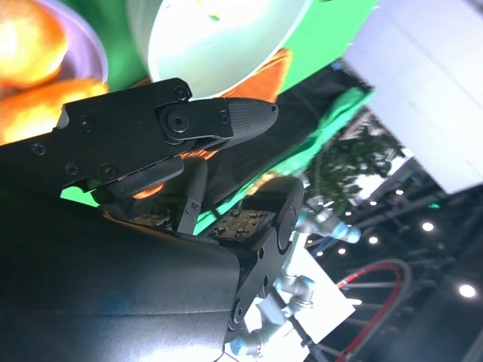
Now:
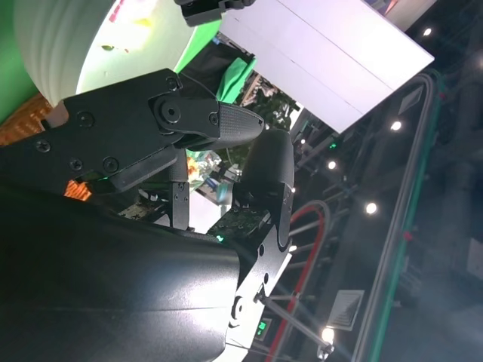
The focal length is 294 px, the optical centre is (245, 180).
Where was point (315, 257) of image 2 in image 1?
[381, 321]
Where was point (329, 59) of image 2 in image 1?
[457, 110]
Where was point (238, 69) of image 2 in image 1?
[351, 98]
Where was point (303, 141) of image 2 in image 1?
[399, 192]
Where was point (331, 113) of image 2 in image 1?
[444, 169]
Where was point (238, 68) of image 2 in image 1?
[352, 97]
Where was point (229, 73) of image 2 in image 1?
[341, 100]
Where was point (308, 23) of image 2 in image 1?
[442, 67]
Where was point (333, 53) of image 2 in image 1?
[464, 103]
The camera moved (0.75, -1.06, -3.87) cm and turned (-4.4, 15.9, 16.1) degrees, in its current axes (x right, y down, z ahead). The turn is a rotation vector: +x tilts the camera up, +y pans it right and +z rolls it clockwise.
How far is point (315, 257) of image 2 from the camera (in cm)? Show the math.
In image 1: (381, 321)
Lens distortion: small
Corrected for the turn = (381, 321) rotated by (4.4, -15.9, -16.1) degrees = (316, 256)
Parallax in x = 316 - 315 = 1 px, too small to triangulate
Estimated depth ≈ 440.7 cm
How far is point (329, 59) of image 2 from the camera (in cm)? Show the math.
In image 1: (457, 110)
Lens distortion: small
Corrected for the turn = (457, 110) rotated by (4.4, -15.9, -16.1) degrees = (330, 57)
Parallax in y = 57 - 59 = -2 px, too small to triangulate
Estimated depth ≈ 249.6 cm
